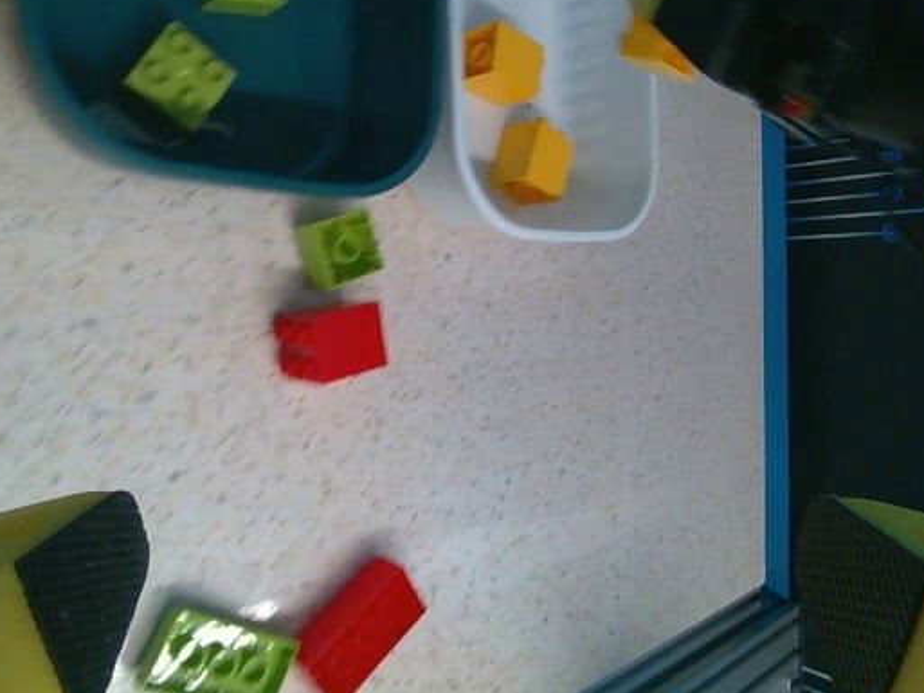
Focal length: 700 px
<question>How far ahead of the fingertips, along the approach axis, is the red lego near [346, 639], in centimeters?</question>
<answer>14.3 cm.</answer>
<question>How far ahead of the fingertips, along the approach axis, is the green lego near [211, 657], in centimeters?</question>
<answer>11.8 cm.</answer>
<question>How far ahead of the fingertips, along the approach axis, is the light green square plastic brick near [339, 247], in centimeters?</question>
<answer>23.7 cm.</answer>
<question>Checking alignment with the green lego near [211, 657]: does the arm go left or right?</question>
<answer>Left.</answer>
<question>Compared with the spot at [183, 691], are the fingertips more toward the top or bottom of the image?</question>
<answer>Top.</answer>
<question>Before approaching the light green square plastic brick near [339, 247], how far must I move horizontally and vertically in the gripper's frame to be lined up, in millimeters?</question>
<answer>64 mm to the left, 69 mm down.</answer>
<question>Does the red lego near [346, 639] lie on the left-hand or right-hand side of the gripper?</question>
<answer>Left.</answer>
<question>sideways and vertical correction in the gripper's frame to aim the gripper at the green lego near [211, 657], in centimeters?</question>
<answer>10.9 cm to the left, 20.5 cm down.</answer>
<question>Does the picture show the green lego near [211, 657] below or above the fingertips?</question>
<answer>Below.</answer>
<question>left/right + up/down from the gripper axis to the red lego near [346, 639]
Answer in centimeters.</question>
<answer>5.7 cm to the left, 22.6 cm down.</answer>
